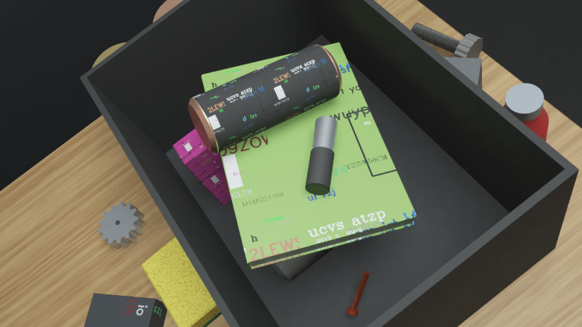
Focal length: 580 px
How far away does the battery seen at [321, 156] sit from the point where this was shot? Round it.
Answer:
About 50 cm from the camera.
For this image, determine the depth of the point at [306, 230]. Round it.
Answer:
Somewhere near 48 cm.
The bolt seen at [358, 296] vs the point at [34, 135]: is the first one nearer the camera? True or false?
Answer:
true
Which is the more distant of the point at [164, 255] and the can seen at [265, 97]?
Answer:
The point at [164, 255] is further.
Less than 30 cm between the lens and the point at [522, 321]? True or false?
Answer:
false
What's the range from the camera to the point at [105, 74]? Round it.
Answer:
It's about 59 cm away.
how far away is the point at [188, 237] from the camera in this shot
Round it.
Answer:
Roughly 48 cm from the viewpoint.
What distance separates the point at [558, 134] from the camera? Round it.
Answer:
Approximately 59 cm.
